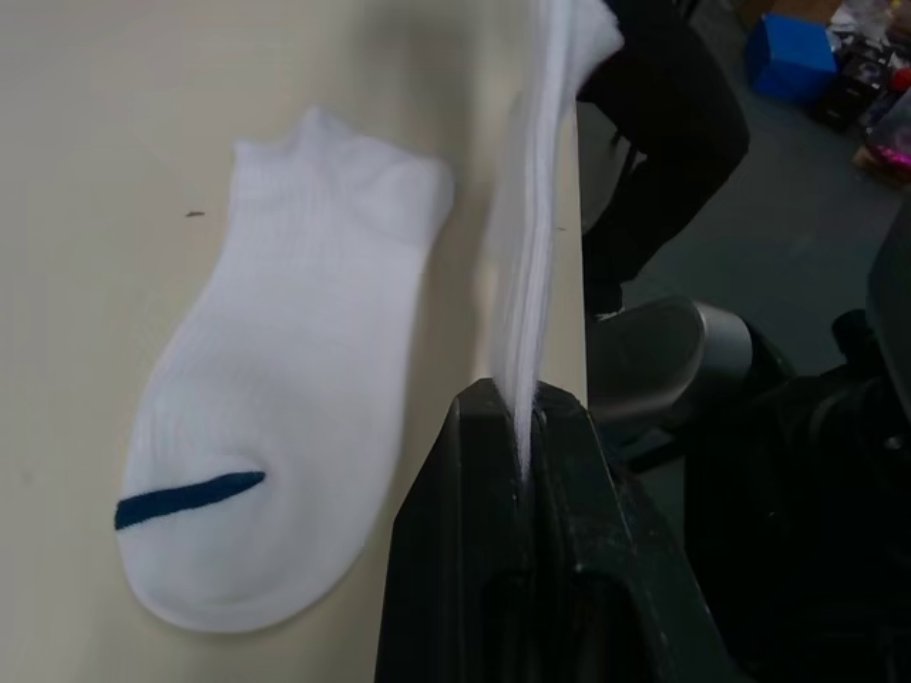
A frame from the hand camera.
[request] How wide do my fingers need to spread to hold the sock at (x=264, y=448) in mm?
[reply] My estimate is 82 mm.
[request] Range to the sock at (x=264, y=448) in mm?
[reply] It's about 170 mm away.
